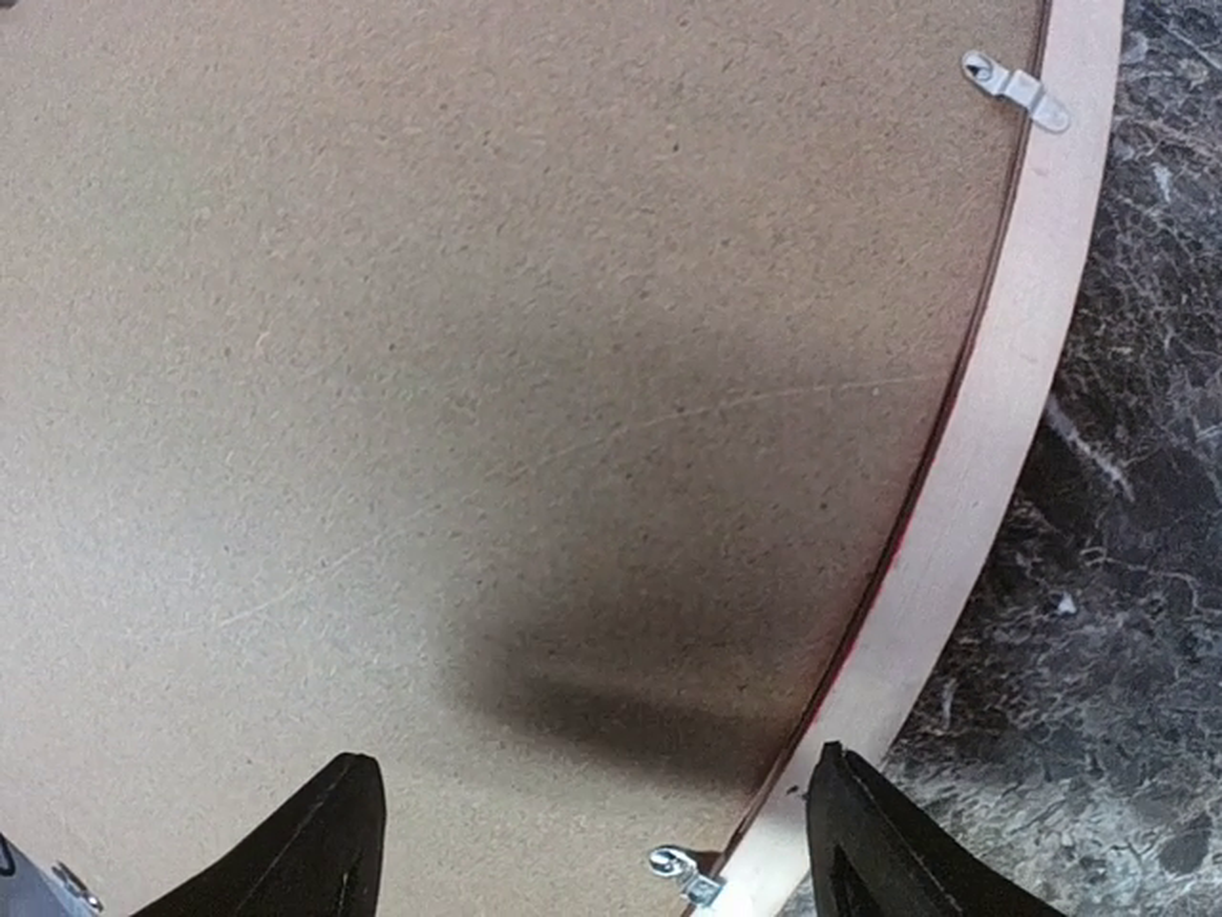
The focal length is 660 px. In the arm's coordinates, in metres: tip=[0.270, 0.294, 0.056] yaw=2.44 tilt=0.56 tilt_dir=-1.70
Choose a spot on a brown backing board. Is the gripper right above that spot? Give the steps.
Brown backing board: at (478, 362)
Spot straight below the gripper: (642, 730)
Error right in the picture ≈ -0.027 m
Error up in the picture ≈ 0.070 m
Picture right, in the arm's axes = (cos(yaw), sin(yaw)) = (cos(2.44), sin(2.44)) = (-0.764, 0.645)
Picture up, in the arm's axes = (-sin(yaw), cos(yaw)) = (-0.645, -0.764)
Move = error right * picture right + error up * picture up = -0.027 * (-0.764, 0.645) + 0.070 * (-0.645, -0.764) = (-0.025, -0.071) m
Goal = tip + move = (0.270, 0.294) + (-0.025, -0.071) = (0.245, 0.223) m
Length of the move = sqrt((-0.025)^2 + (-0.071)^2) = 0.075 m
Lined up (within 0.02 m)? 0.075 >= 0.02, so no
